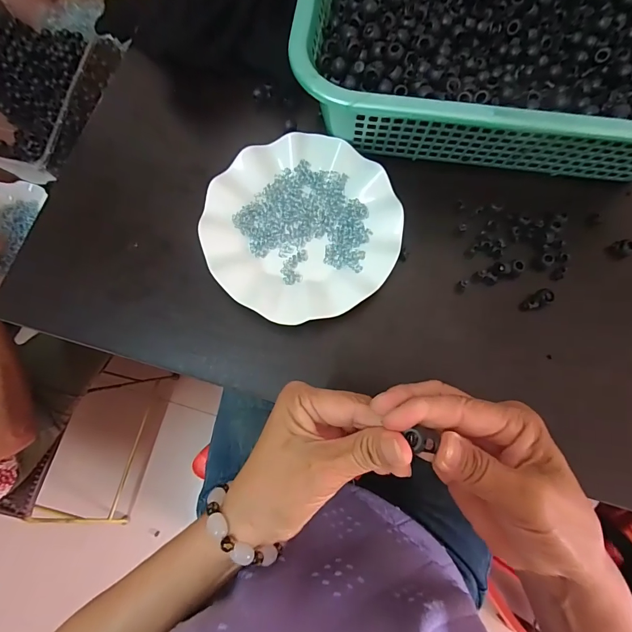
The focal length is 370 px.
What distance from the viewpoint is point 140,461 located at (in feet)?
3.19

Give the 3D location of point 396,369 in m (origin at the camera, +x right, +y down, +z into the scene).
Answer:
(0.074, 0.048, 0.340)

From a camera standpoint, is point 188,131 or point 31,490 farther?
point 31,490

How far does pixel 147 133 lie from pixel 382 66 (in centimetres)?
25.3

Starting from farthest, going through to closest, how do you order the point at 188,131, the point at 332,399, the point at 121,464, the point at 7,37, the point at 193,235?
1. the point at 121,464
2. the point at 7,37
3. the point at 188,131
4. the point at 193,235
5. the point at 332,399

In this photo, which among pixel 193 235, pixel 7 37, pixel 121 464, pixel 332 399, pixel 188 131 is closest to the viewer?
pixel 332 399

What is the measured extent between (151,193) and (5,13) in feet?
2.23

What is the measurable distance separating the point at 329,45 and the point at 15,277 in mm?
369

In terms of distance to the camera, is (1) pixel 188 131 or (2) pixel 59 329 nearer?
(2) pixel 59 329

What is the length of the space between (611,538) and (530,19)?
0.71 m

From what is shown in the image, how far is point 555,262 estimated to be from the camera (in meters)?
0.36

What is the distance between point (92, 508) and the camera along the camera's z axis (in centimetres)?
85.6

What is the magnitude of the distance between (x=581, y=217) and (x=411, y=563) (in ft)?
1.18

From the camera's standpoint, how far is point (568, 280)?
0.36 metres

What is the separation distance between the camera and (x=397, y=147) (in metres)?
0.37

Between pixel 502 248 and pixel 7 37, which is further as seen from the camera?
pixel 7 37

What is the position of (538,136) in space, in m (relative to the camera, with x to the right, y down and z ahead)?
(0.191, -0.155, 0.321)

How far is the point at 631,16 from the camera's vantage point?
1.126ft

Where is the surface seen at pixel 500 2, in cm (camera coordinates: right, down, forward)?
(17.8, -30.2, 35.9)

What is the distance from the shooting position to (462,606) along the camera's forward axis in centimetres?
28.6

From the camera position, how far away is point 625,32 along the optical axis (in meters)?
0.34

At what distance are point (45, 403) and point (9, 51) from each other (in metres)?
0.58

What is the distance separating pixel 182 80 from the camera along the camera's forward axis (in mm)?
400
